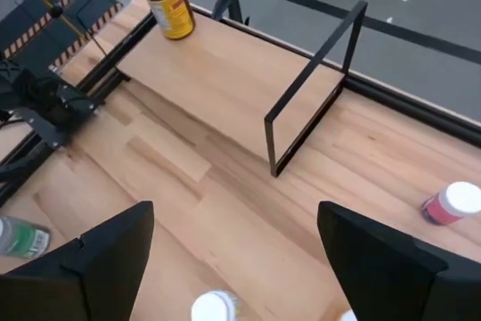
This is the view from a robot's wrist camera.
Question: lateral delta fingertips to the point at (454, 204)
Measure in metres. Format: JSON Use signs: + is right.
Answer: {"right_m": 0.271}

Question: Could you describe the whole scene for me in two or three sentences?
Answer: Two dark gripper fingers reach over a light wooden surface with several small containers scattered around it, some with white lids. A raised wooden shelf with a black metal frame stands toward the back, with a yellow container on top. Dark rails and equipment run along the back and left side, with a grey area beyond.

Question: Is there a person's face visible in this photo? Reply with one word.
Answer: No

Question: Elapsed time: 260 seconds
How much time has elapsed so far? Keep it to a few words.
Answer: 260 seconds

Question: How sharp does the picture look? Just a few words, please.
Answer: Slightly soft and blurry

